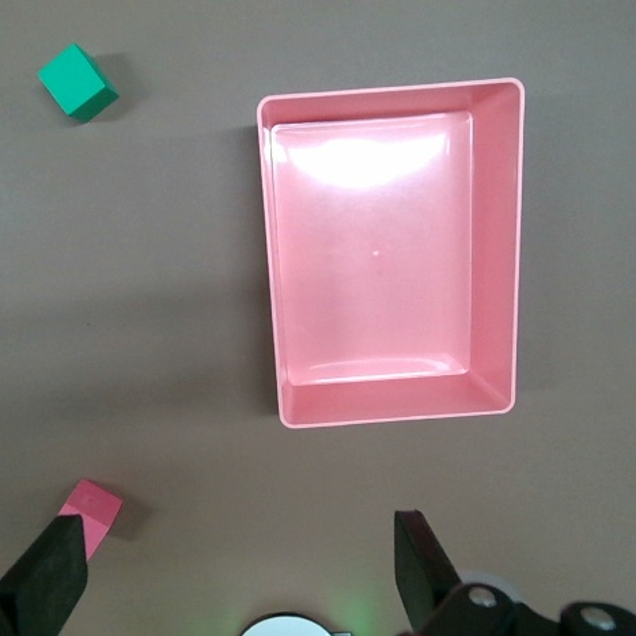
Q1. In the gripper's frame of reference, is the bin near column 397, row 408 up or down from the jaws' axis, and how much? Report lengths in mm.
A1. down 72

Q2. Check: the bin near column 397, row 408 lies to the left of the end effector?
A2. No

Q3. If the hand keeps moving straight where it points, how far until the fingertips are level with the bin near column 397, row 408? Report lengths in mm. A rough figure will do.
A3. 391

